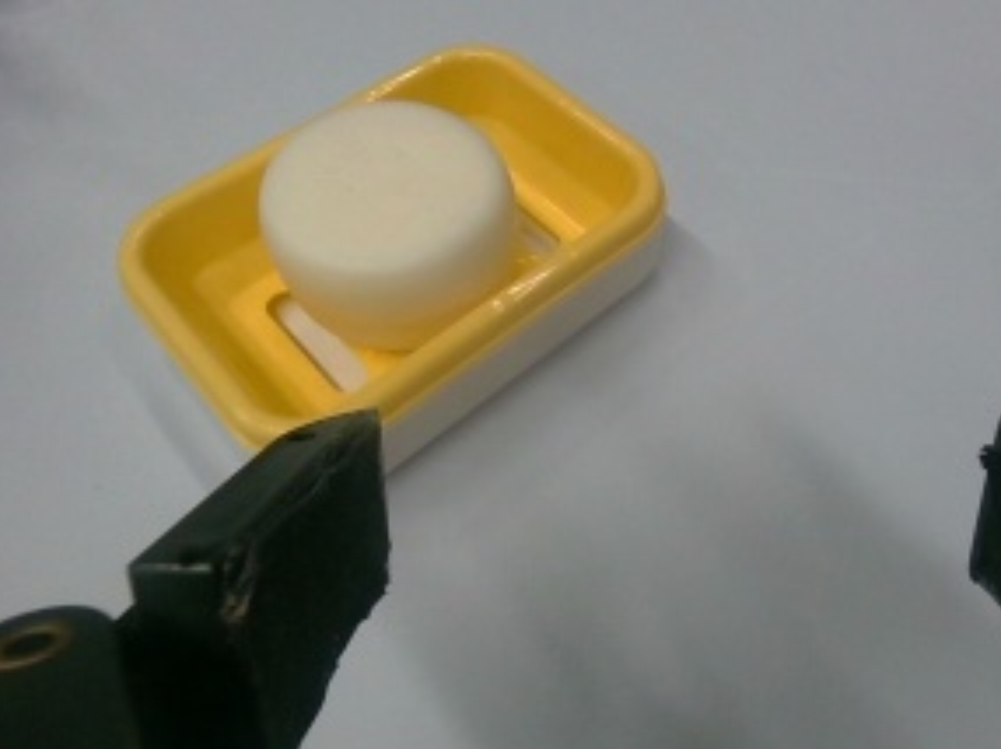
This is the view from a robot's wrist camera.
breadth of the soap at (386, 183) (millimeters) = 61
